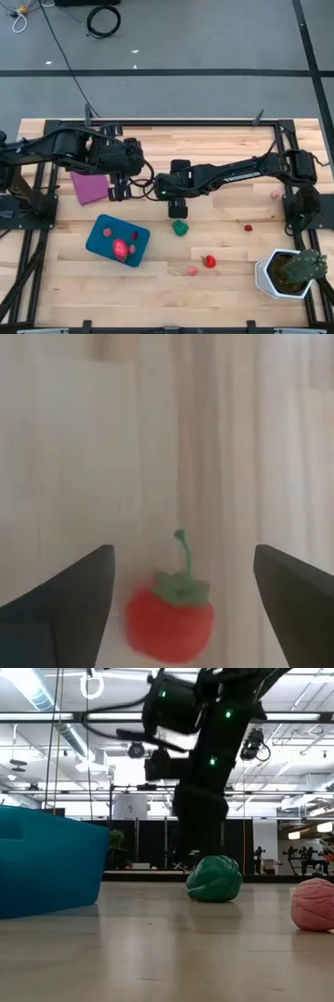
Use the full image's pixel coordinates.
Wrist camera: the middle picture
camera image wise should i go up or down to be aiming at the green stalk @ (187, 559)
Answer in a sentence.
Go down.
What is the forward (approach-axis) distance from the jaw tips to the green stalk @ (187, 559) (inches)? Tell me briefly.
Around 1.8 inches to go.
